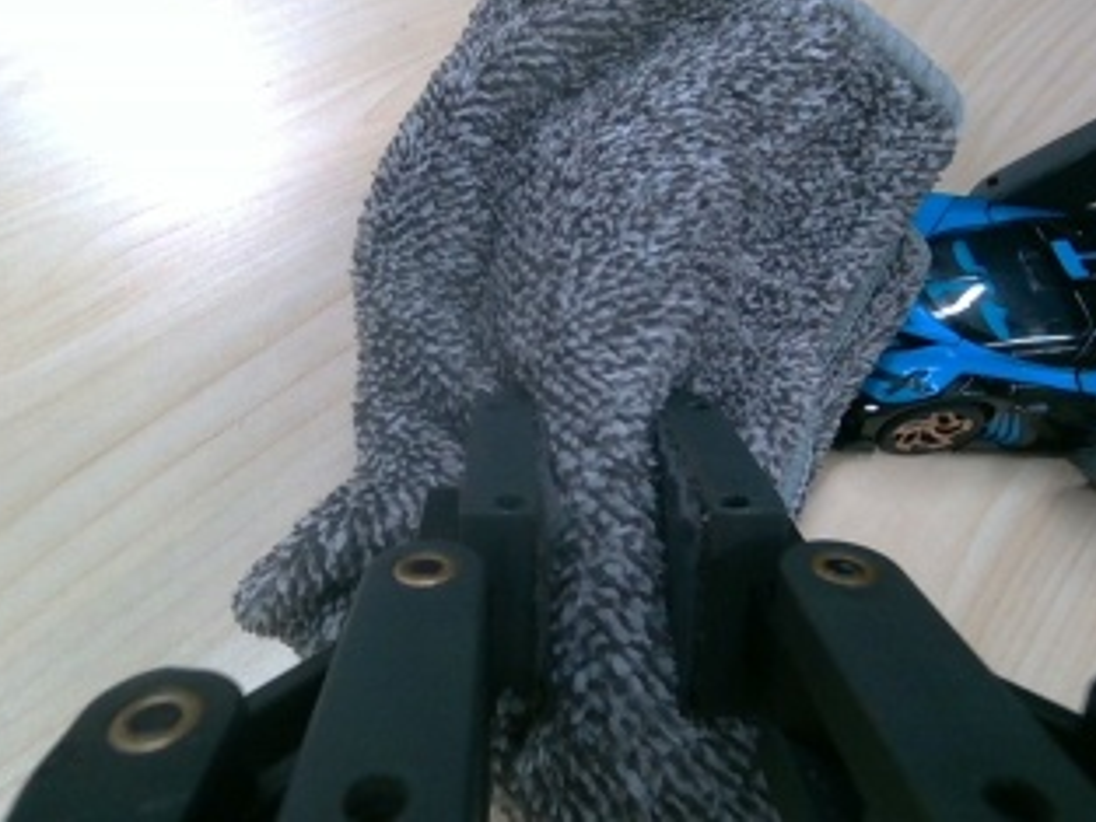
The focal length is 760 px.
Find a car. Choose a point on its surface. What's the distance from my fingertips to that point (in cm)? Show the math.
Where the fingertips would meet: pixel (583, 453), depth ≈ 11.4 cm
Car: pixel (1083, 327), depth ≈ 16.9 cm
Forward = object depth − fingertip depth = 16.9 − 11.4 = 5.5 cm
Right of the fingertips ≈ 11.7 cm
Down from the fingertips ≈ -2.4 cm
Total distance = √(forward² + right² + down²) = √(5.5² + 11.7² + (-2.4)²) = 13.1 cm
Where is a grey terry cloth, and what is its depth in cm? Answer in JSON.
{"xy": [670, 148], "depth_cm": 10.8}
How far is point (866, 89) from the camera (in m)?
0.120
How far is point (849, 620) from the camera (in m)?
0.064
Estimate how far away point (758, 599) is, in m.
0.077
